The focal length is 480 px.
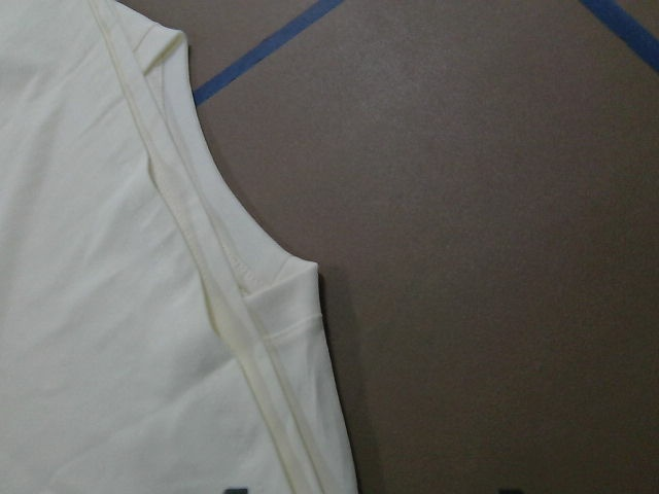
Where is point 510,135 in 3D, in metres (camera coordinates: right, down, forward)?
(0.077, -0.047, 0.203)

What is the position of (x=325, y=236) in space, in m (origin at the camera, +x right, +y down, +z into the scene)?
(-0.002, -0.004, 0.216)

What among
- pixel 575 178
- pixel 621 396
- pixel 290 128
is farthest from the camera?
pixel 290 128

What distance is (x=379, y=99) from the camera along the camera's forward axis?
0.747 ft

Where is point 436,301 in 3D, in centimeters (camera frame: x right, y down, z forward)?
(4.3, 2.3, 19.3)

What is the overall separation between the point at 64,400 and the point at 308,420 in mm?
126

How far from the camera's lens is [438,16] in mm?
231

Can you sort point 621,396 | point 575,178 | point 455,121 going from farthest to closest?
point 455,121 > point 575,178 > point 621,396

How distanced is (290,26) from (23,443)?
0.821 ft

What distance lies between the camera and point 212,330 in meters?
0.214

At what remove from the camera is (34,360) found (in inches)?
9.48

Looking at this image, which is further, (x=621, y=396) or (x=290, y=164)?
(x=290, y=164)

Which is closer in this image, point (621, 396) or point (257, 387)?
point (621, 396)

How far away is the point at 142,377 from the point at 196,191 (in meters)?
0.093

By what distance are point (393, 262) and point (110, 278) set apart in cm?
14.3

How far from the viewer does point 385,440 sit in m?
0.184

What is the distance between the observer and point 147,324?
0.740 feet

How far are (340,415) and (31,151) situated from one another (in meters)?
0.243

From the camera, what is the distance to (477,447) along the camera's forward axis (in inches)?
6.85

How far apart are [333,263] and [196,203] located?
0.260 feet

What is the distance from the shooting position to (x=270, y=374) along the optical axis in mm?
201

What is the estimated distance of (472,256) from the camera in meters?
0.194
